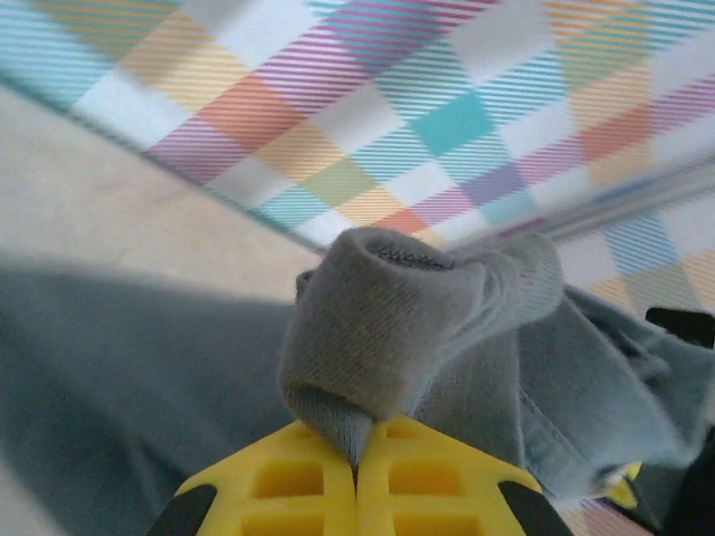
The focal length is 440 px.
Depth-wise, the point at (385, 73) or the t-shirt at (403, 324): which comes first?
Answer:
t-shirt at (403, 324)
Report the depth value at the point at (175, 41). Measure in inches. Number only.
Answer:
15.6
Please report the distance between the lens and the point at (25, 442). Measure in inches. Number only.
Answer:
12.2
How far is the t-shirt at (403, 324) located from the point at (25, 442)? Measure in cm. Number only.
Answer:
35.7
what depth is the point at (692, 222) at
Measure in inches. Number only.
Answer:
28.4
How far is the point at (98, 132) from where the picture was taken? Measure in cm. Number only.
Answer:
46.6
